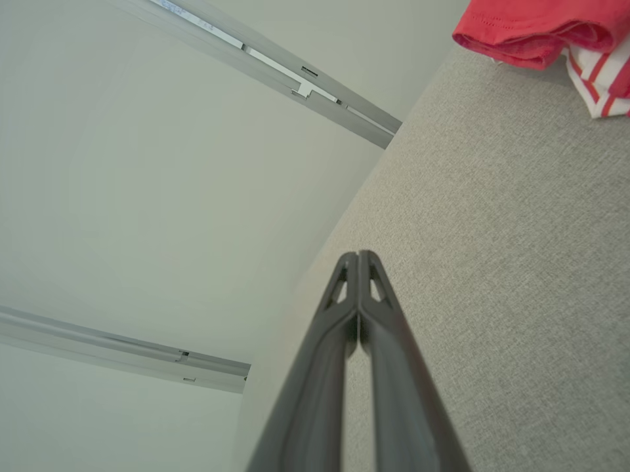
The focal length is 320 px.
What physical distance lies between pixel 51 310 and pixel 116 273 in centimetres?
26.8

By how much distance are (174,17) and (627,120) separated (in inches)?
28.07

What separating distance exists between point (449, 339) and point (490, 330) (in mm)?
32

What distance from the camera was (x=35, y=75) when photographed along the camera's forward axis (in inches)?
25.92

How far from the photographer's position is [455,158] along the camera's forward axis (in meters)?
0.272

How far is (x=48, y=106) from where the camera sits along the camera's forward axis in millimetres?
694

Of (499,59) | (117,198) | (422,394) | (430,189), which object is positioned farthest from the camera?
(117,198)

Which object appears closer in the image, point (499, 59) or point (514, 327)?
point (514, 327)

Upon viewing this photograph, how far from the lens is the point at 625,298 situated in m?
0.129

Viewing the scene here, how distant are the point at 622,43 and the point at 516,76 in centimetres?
10.5

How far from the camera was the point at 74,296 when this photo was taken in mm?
1002

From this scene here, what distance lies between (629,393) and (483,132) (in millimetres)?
198

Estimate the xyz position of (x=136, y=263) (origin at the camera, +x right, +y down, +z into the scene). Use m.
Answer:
(-0.490, 0.077, 0.949)

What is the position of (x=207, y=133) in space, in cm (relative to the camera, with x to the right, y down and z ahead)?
(-23.4, -22.8, 74.5)

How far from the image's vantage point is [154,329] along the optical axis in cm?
111.6

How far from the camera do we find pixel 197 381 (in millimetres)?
1136

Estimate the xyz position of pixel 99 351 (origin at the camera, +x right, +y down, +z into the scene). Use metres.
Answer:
(-0.680, 0.366, 1.090)

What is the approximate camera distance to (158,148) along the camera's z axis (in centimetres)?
76.1

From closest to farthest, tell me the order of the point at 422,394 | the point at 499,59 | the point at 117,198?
the point at 422,394 → the point at 499,59 → the point at 117,198

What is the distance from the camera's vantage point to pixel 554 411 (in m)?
0.144

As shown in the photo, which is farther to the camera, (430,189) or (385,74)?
(385,74)

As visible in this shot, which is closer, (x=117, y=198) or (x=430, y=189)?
(x=430, y=189)

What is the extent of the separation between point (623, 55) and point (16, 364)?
52.36 inches
